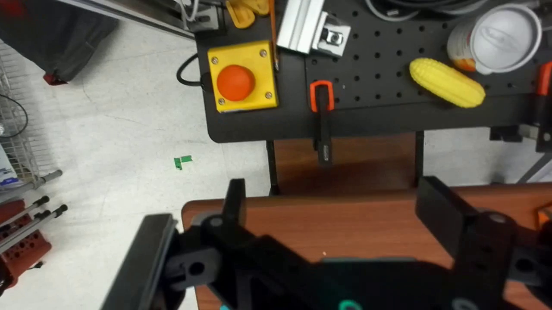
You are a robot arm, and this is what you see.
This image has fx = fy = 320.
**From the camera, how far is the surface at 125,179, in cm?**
Depth: 128.0 centimetres.

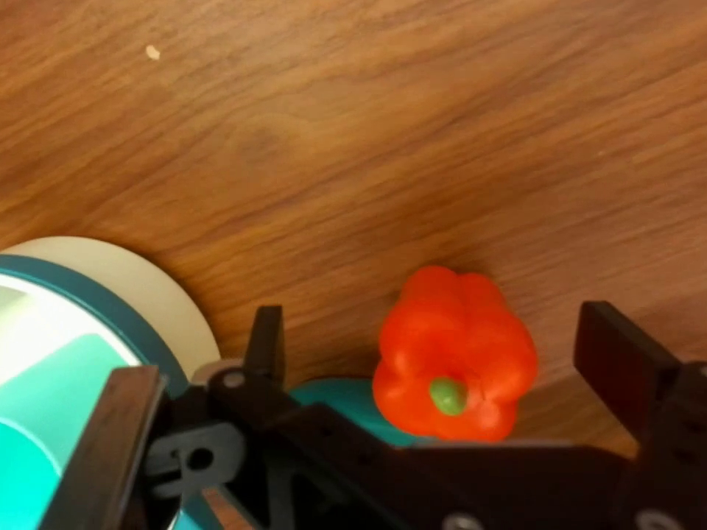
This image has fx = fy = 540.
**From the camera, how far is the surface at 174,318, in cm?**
Depth: 19.4 centimetres.

